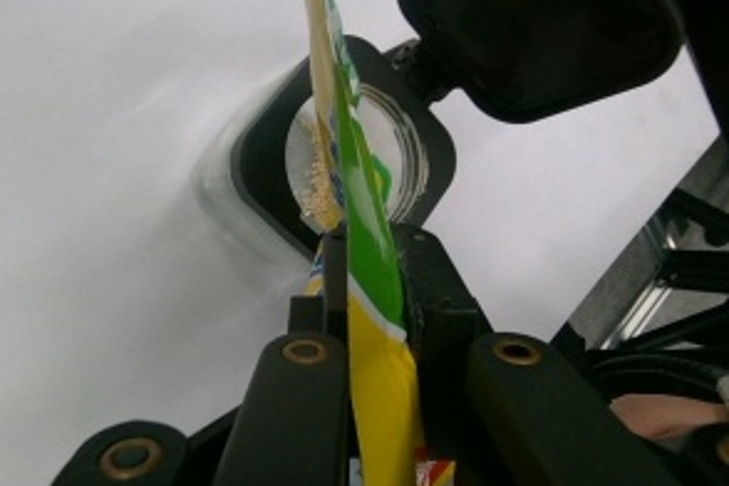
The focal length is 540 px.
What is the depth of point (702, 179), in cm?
144.1
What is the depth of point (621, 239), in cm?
38.0
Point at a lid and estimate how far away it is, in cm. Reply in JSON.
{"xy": [546, 33], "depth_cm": 16.9}
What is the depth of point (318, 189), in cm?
18.9
